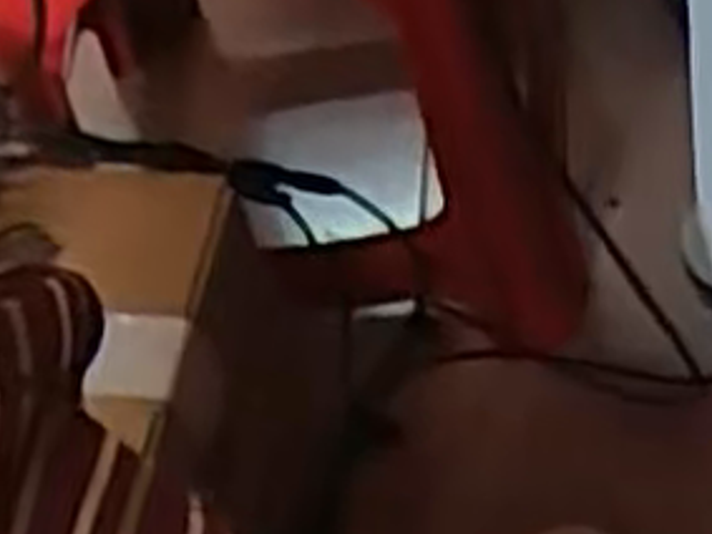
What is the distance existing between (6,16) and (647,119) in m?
0.431

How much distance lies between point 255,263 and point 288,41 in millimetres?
209

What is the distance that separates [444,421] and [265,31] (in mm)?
314

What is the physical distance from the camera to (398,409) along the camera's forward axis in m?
1.106

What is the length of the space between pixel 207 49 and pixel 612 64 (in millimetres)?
309

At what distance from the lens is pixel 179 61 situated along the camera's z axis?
1.274m

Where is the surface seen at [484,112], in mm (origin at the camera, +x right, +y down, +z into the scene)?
(67, -81, 923)

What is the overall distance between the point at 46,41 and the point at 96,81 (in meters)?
0.417

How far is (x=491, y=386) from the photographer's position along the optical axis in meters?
1.065

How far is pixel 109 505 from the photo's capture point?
345 mm

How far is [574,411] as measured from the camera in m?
1.044

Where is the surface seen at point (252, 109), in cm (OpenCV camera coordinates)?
(-7.3, -11.2, 127.8)

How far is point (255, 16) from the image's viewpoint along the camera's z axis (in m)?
1.226

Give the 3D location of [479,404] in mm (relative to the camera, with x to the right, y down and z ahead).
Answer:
(75, 83, 1074)

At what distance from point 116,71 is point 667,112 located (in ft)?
1.358

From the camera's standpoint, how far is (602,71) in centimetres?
111.9

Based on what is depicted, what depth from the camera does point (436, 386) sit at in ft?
3.564

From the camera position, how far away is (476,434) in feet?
3.545
